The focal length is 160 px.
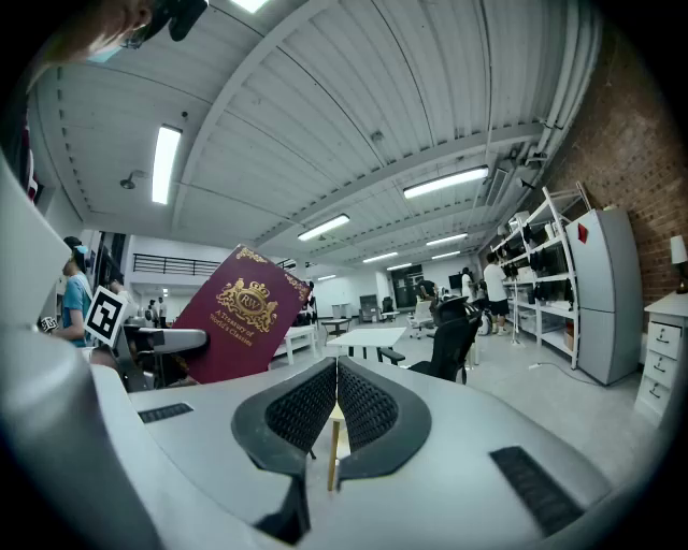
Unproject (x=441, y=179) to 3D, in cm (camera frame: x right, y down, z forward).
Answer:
(135.8, -131.4, 180.8)

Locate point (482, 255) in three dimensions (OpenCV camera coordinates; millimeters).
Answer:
(5018, -779, 4701)

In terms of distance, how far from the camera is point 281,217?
283.2 centimetres

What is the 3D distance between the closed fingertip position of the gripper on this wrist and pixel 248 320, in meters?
0.176

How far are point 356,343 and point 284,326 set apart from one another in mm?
1445

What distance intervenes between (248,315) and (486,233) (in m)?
6.764

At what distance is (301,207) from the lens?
9.354ft

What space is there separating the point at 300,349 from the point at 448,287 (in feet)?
17.870

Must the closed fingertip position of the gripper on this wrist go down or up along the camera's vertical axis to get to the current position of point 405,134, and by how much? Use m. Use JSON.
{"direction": "up", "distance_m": 1.744}

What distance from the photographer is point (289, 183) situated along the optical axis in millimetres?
2166

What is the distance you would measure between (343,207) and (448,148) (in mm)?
2035

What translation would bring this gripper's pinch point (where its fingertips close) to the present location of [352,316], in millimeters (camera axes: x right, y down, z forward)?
(409, 1352, 5592)

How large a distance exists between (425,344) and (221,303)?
12.923 feet

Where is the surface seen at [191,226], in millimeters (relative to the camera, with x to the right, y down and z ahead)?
(-3093, -1061, 2610)

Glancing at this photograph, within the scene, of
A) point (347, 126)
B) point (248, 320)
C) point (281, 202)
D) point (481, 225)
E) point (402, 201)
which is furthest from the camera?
point (481, 225)

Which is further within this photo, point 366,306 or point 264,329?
point 366,306

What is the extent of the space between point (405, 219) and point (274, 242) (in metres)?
3.491

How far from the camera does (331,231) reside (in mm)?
4079

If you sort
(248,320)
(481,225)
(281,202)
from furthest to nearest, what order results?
(481,225)
(281,202)
(248,320)

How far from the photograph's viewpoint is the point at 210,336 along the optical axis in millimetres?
191

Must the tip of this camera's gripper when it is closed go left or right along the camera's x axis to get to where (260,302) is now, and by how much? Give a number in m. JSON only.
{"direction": "left", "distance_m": 0.118}

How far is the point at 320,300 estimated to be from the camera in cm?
603.6

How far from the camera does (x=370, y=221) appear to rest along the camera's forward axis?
12.409 ft

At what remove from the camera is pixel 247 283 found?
0.786 ft

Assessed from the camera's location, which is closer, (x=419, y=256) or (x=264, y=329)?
(x=264, y=329)

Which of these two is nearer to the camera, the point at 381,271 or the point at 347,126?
the point at 347,126

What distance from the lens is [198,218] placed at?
8.026ft
